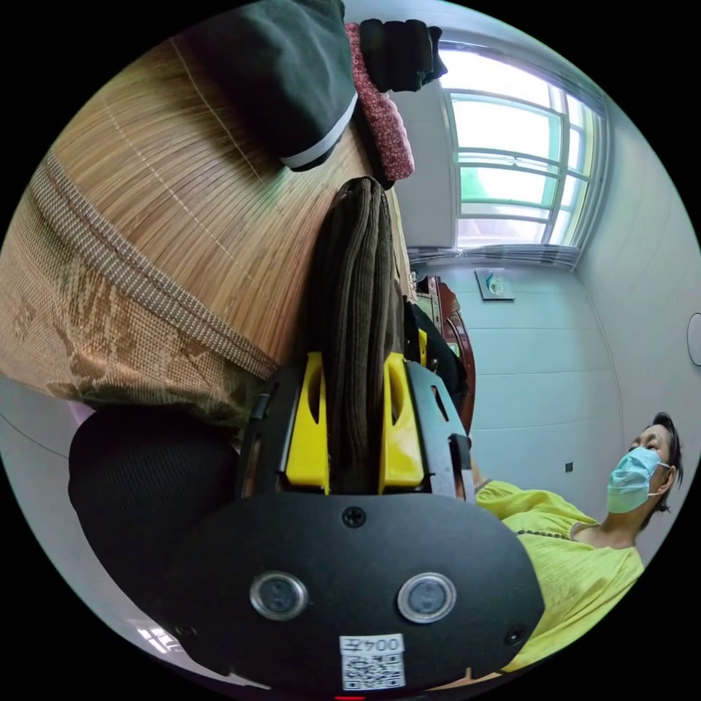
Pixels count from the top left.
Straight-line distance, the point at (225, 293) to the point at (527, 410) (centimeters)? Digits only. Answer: 233.8
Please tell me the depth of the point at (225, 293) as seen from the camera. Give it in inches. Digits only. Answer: 3.4
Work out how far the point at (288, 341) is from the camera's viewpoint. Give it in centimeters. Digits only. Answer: 13.9
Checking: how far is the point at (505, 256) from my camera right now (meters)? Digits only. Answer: 2.054
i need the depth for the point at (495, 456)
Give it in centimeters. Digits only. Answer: 147.6
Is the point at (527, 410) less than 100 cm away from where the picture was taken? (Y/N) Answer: N
